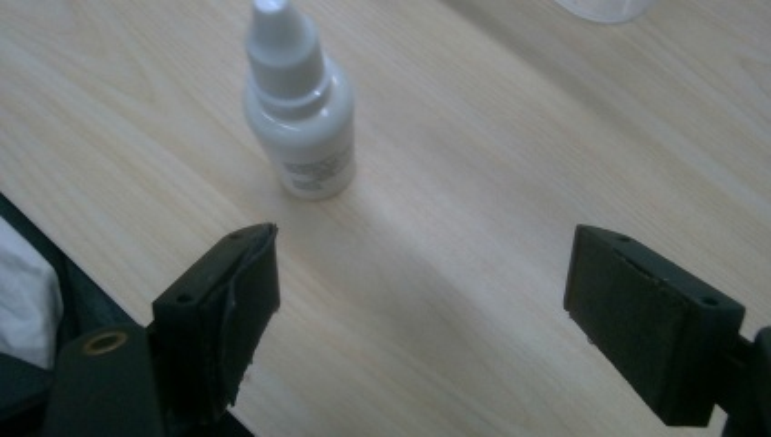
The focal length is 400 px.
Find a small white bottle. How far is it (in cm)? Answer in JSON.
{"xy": [299, 99], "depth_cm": 9.4}
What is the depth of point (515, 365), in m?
0.143
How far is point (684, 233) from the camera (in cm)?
15.8
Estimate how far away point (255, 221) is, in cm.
14.9
